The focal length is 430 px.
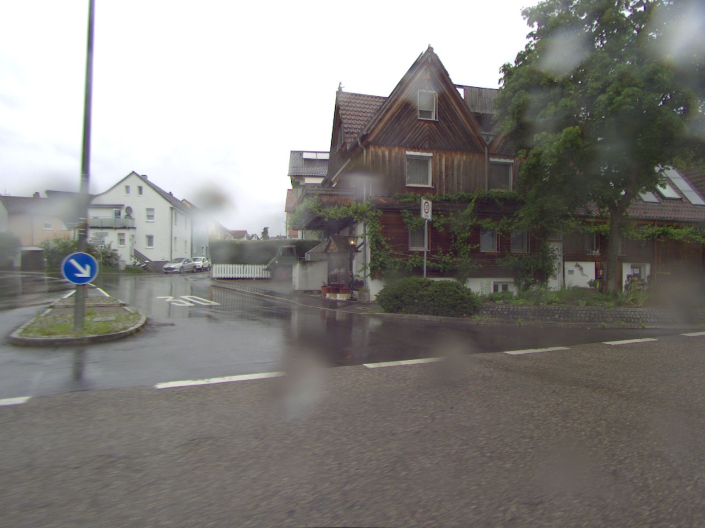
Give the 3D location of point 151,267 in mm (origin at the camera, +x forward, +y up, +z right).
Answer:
(44584, -381, -20808)

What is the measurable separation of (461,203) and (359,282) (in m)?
5.11

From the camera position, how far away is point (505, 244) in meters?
18.5

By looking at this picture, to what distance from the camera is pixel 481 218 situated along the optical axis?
57.9 feet

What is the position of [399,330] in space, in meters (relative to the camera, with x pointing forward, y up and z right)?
(13.28, -1.97, 1.45)

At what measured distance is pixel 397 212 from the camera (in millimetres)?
17277

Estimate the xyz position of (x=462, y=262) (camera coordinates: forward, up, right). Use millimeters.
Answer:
(17551, 63, 4425)

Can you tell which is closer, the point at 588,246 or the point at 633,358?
the point at 633,358

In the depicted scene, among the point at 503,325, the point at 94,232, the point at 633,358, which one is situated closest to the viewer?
the point at 633,358

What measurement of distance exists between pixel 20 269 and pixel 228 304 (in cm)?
3240

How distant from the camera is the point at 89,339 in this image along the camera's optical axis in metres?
7.81

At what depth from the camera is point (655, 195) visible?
849 inches

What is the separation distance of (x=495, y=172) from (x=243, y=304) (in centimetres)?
1746

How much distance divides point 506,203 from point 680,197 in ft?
34.6

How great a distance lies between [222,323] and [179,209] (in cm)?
2729

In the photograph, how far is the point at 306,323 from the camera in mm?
18971

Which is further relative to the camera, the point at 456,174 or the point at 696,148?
the point at 456,174

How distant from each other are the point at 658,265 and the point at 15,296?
55.4 metres

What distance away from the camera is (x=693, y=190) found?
26.4 m

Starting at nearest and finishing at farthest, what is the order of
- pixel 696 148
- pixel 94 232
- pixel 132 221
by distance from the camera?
pixel 696 148, pixel 94 232, pixel 132 221

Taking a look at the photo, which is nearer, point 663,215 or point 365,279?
point 365,279

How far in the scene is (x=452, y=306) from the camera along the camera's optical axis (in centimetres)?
1252

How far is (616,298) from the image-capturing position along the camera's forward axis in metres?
12.8
